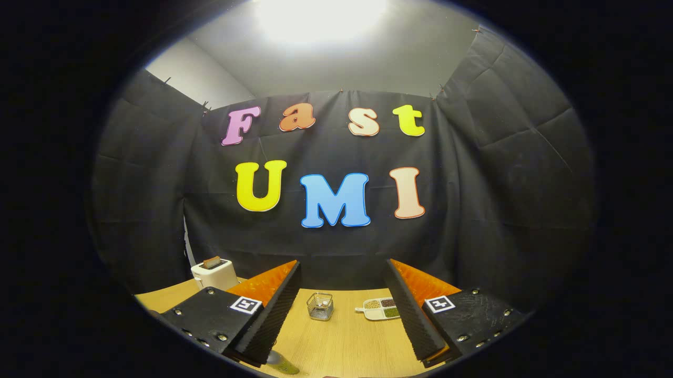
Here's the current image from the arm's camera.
Between the toaster located at (214, 272) and the divided dish located at (381, 308), the distance is 681 millimeters.
Looking through the camera, the toaster located at (214, 272) is about 492 millimeters away.
The estimated depth of the divided dish located at (381, 308) from the camera is 495 millimeters.
Between the surface at (437, 126) and the surface at (482, 167), the one lying at greater depth is the surface at (437, 126).
The surface at (235, 89) appears at a camera distance of 1674 millimeters.
From the lens, the surface at (200, 234) is about 825 millimeters away.
